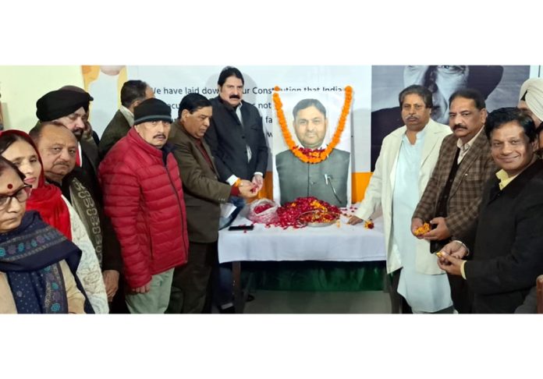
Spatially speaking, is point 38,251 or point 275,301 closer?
point 38,251

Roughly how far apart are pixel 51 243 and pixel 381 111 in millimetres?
1828

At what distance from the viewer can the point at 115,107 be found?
3.03 meters

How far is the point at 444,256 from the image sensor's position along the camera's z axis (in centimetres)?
304

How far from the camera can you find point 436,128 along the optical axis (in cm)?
300

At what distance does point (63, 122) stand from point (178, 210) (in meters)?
0.76

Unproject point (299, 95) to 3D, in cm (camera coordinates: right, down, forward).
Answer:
(15, -51, 304)

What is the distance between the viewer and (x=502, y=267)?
2861mm

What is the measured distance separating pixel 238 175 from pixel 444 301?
4.39 ft

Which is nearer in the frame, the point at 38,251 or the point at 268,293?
the point at 38,251

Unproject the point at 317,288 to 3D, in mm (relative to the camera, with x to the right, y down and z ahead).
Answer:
(261, 569, 3188)

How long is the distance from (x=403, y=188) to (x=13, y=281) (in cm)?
204

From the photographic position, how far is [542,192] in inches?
110

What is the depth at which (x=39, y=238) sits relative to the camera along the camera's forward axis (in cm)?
268

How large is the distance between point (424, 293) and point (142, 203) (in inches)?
64.0

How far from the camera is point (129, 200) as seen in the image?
2.93 meters

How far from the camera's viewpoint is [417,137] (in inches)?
119

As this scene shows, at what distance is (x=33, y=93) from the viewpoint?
2.95 metres

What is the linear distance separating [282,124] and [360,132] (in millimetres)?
434

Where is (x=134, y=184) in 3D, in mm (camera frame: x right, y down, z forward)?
(-719, -27, 2926)
